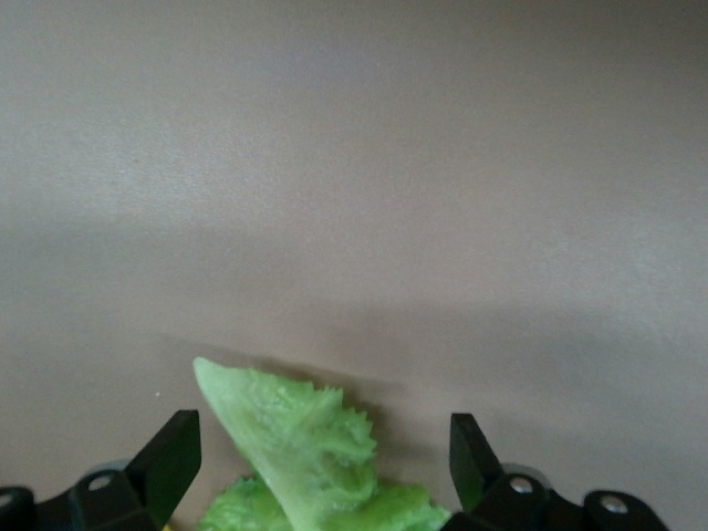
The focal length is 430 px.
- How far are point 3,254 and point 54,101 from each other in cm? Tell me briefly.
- Approximately 7.1 centimetres.
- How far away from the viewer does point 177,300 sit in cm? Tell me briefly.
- About 18.4 centimetres.
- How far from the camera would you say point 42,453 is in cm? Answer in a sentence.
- Its depth is about 18.8 centimetres.
